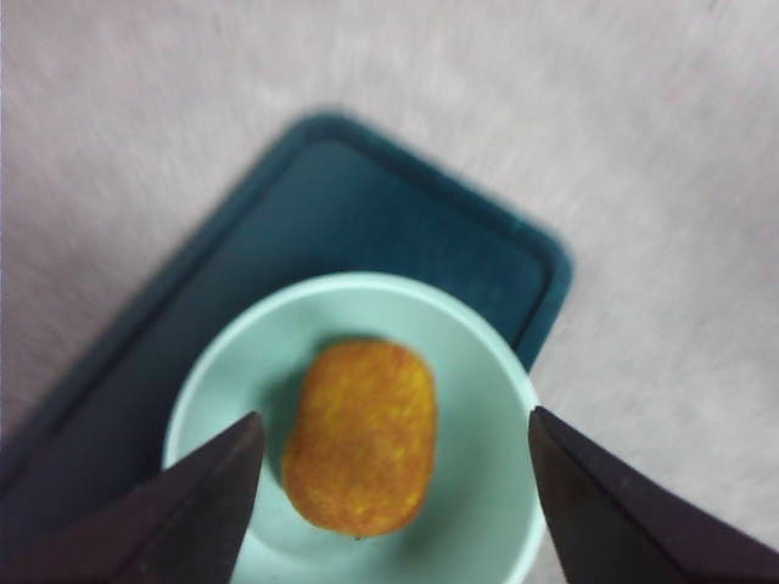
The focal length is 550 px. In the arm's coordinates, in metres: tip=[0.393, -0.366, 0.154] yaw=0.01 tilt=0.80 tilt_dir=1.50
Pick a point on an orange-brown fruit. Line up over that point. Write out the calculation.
Orange-brown fruit: at (362, 437)
Going straight down, the gripper lands at: (385, 468)
Offset right in the picture ≈ -0.008 m
Offset up in the picture ≈ 0.010 m
Picture right, in the arm's axes = (cos(yaw), sin(yaw)) = (cos(0.01), sin(0.01)) = (1.000, 0.010)
Picture up, in the arm's axes = (-sin(yaw), cos(yaw)) = (-0.010, 1.000)
Move = offset right * picture right + offset up * picture up = -0.008 * (1.000, 0.010) + 0.010 * (-0.010, 1.000) = (-0.008, 0.010) m
Goal = tip + move = (0.393, -0.366) + (-0.008, 0.010) = (0.385, -0.356) m
Length of the move = sqrt((-0.008)^2 + 0.010^2) = 0.013 m
Already lined up (within 0.02 m)? 0.013 < 0.02, so yes
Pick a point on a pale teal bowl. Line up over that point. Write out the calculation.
Pale teal bowl: at (487, 402)
Going straight down, the gripper lands at: (385, 468)
Offset right in the picture ≈ 0.039 m
Offset up in the picture ≈ 0.026 m
Picture right, in the arm's axes = (cos(yaw), sin(yaw)) = (cos(0.01), sin(0.01)) = (1.000, 0.010)
Picture up, in the arm's axes = (-sin(yaw), cos(yaw)) = (-0.010, 1.000)
Move = offset right * picture right + offset up * picture up = 0.039 * (1.000, 0.010) + 0.026 * (-0.010, 1.000) = (0.039, 0.026) m
Goal = tip + move = (0.393, -0.366) + (0.039, 0.026) = (0.432, -0.340) m
Length of the move = sqrt(0.039^2 + 0.026^2) = 0.047 m
Already lined up (within 0.02 m)? 0.047 >= 0.02, so no
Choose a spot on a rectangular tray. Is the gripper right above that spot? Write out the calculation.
Rectangular tray: at (341, 206)
Going straight down, the gripper lands at: (385, 468)
Offset right in the picture ≈ -0.021 m
Offset up in the picture ≈ 0.132 m
Picture right, in the arm's axes = (cos(yaw), sin(yaw)) = (cos(0.01), sin(0.01)) = (1.000, 0.010)
Picture up, in the arm's axes = (-sin(yaw), cos(yaw)) = (-0.010, 1.000)
Move = offset right * picture right + offset up * picture up = -0.021 * (1.000, 0.010) + 0.132 * (-0.010, 1.000) = (-0.022, 0.132) m
Goal = tip + move = (0.393, -0.366) + (-0.022, 0.132) = (0.371, -0.234) m
Length of the move = sqrt((-0.022)^2 + 0.132^2) = 0.134 m
Lined up (within 0.02 m)? 0.134 >= 0.02, so no
